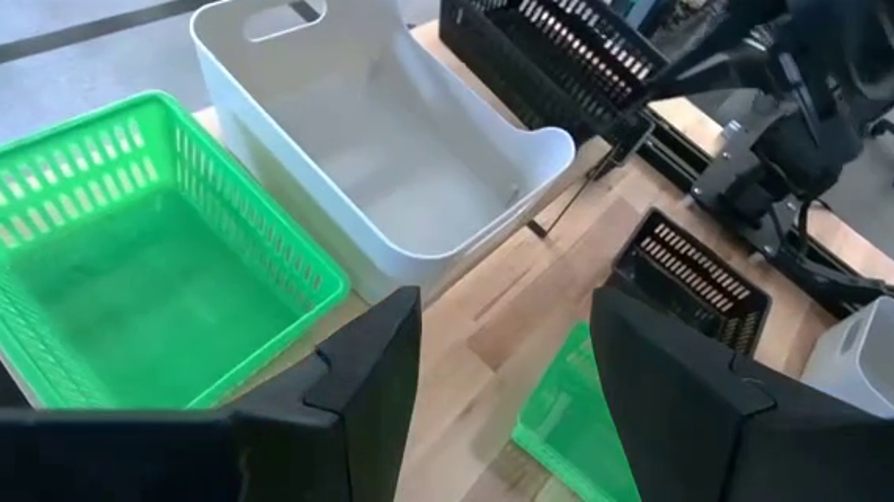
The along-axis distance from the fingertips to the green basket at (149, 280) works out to 14.1cm.
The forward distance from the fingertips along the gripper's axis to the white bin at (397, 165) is 25.4cm.
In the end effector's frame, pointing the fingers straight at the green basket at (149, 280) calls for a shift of 17.8cm left and 6.2cm down.
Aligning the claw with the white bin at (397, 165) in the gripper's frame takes 6.2cm left and 2.8cm down.
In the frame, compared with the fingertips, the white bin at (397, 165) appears higher.
